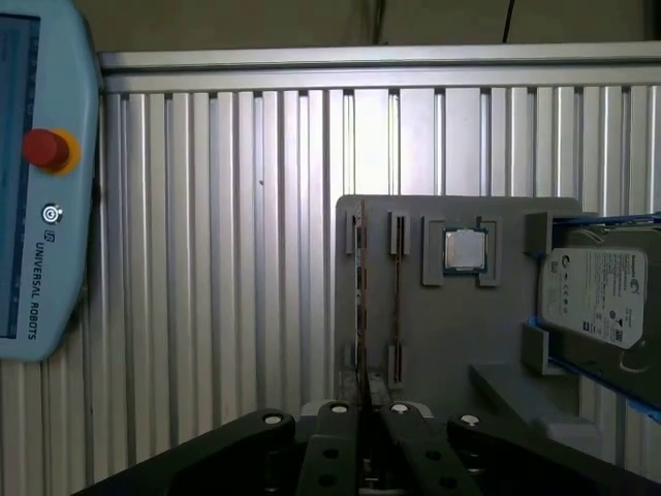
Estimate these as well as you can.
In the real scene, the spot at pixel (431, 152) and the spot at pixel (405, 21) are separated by 5 inches, point to point.
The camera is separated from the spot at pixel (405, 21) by 14 inches.
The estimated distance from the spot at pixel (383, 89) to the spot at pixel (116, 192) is 10 inches.
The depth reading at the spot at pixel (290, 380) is 14 inches.
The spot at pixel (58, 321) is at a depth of 13 inches.
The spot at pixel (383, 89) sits 14 inches from the camera.
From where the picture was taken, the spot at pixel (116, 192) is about 14 inches away.
